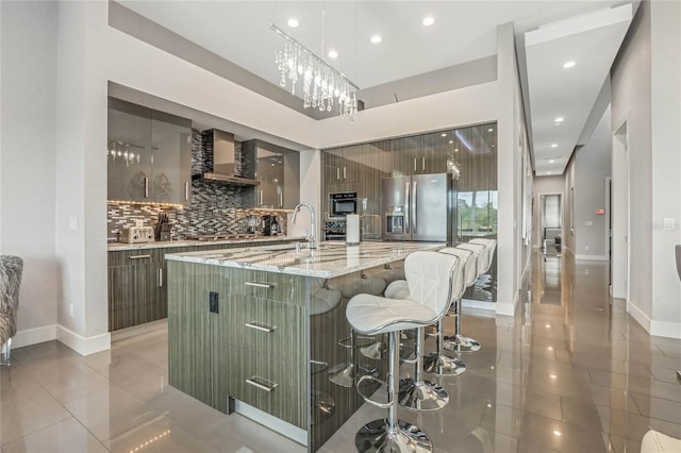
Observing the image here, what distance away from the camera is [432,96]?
14.9ft

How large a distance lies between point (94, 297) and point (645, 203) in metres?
5.54

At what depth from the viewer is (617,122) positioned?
15.0ft

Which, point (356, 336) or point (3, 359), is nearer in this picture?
point (356, 336)

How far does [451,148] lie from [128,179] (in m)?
4.06

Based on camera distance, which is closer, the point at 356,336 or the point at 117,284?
the point at 356,336

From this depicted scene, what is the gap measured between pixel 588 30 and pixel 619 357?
340 cm

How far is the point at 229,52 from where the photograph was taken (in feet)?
14.3

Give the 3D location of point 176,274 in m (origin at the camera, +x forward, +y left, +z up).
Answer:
(2.16, 1.10, -0.32)

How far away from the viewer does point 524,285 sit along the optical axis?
19.3 feet

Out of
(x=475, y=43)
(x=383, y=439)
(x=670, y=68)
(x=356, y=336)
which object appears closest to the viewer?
(x=383, y=439)

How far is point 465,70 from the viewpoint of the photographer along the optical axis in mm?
4773

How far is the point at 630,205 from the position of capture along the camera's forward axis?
155 inches

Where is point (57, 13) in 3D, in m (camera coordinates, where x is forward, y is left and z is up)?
(3.14, 2.75, 2.08)

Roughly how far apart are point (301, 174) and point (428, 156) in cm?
237

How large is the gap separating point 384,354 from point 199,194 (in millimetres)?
3778

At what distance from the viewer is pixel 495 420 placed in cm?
182

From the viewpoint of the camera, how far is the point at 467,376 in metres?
2.34

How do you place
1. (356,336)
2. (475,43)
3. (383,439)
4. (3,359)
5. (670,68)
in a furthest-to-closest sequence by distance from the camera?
1. (475,43)
2. (670,68)
3. (3,359)
4. (356,336)
5. (383,439)

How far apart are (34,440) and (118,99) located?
309 centimetres

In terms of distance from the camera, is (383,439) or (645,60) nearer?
(383,439)

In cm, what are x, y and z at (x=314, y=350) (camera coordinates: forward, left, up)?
(158, 13, -61)

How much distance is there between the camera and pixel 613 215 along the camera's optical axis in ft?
16.4
